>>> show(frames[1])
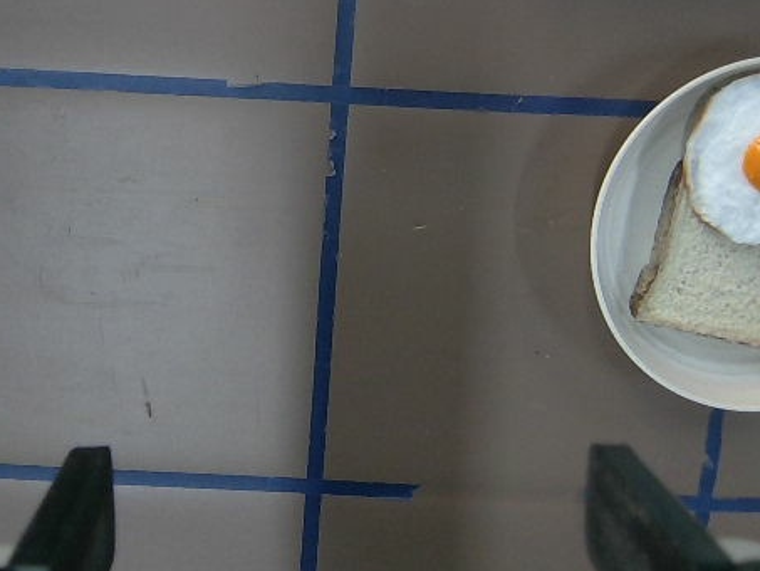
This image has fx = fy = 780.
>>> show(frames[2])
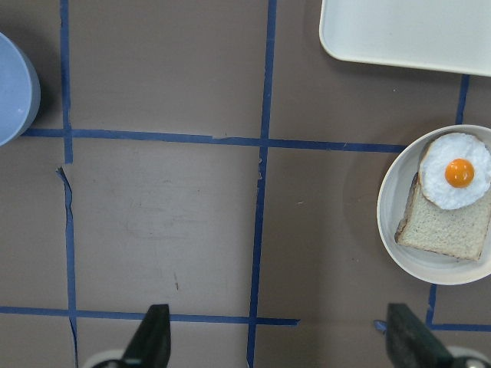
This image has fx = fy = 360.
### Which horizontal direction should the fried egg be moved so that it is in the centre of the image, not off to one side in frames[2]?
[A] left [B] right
A

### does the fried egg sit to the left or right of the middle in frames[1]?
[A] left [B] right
B

